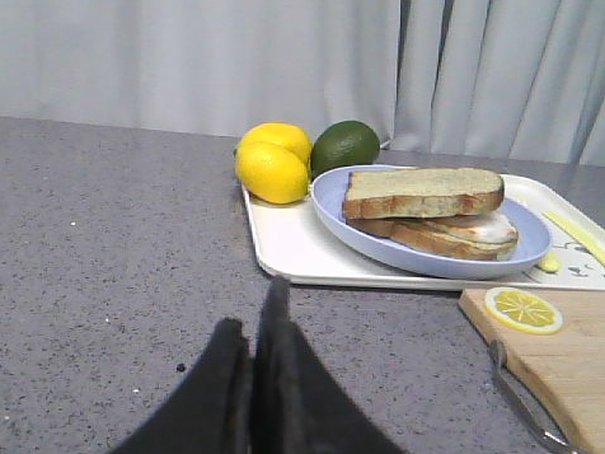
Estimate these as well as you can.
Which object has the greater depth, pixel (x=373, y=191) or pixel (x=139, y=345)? Pixel (x=373, y=191).
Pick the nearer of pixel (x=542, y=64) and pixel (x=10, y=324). Pixel (x=10, y=324).
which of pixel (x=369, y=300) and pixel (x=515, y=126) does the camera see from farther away Pixel (x=515, y=126).
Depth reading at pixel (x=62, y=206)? About 56.3 cm.
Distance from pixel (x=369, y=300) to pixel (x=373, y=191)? About 11.6 cm.
